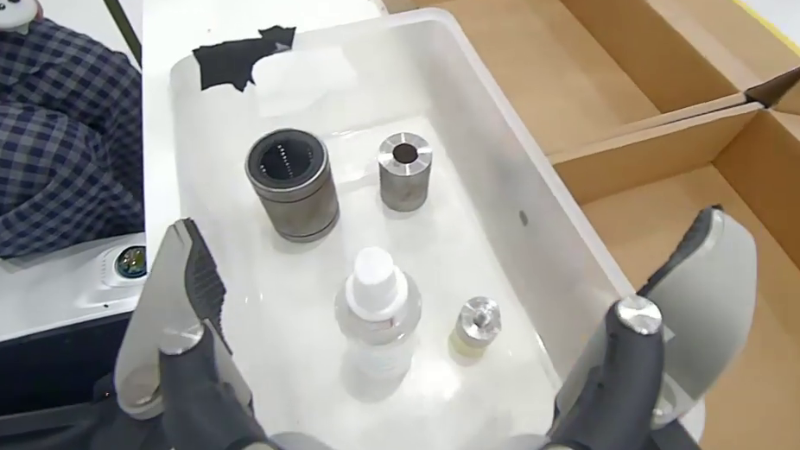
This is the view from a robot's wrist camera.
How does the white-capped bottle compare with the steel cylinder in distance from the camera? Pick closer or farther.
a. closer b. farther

a.

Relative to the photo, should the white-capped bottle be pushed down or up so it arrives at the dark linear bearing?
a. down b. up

b.

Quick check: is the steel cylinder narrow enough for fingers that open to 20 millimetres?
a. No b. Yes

a.

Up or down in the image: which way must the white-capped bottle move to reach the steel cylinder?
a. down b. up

b.

